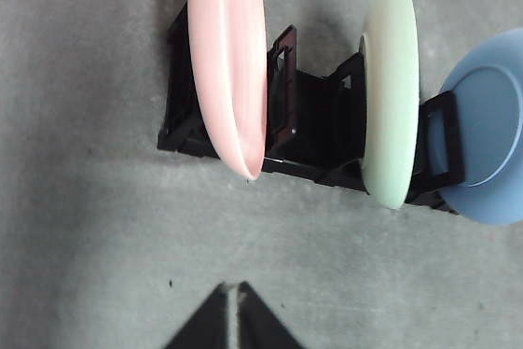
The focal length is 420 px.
[request] Robot self-check: advance 200 mm in gripper direction; still short of the pink plate at (228, 63)? Yes or no?
[reply] No.
[request] For alignment with the pink plate at (228, 63), what lateral step should the arm take? [millimeters] Roughly is fine.
[reply] Left 4 mm.
